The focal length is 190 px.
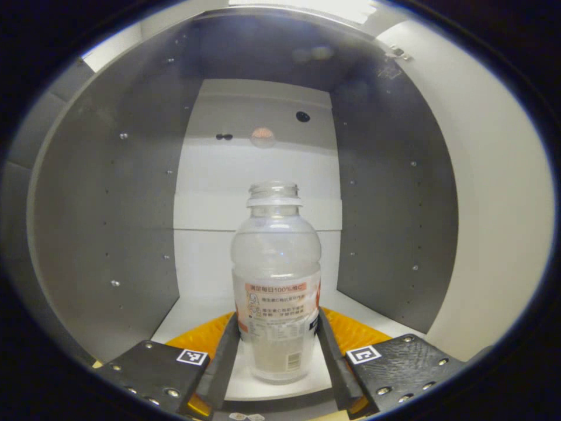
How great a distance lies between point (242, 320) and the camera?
104 mm

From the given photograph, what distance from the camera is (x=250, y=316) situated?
0.100m

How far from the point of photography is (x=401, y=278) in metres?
0.223

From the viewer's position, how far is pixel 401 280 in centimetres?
22.1

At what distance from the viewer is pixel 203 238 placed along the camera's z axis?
0.341m

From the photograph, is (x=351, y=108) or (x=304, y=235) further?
(x=351, y=108)

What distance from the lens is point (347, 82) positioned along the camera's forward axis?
347mm

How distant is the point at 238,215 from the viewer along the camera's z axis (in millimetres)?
362

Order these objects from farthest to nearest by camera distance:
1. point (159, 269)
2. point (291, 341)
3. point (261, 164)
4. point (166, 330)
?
point (261, 164) > point (159, 269) > point (166, 330) > point (291, 341)

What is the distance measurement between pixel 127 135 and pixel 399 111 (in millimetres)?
379

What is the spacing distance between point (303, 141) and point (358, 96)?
7.42 inches

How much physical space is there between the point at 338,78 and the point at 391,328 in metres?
0.635

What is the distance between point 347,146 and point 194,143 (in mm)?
344

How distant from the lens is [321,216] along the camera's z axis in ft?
1.331

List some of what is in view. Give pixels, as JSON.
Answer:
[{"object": "cabinet", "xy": [110, 204]}, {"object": "clear plastic bottle", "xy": [277, 257]}]

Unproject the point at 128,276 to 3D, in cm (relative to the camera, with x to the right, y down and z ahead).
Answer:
(-17.1, 8.5, 14.7)

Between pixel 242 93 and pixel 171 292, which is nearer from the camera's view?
pixel 171 292

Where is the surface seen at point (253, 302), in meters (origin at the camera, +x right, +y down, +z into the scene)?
(-0.015, 0.062, 0.098)
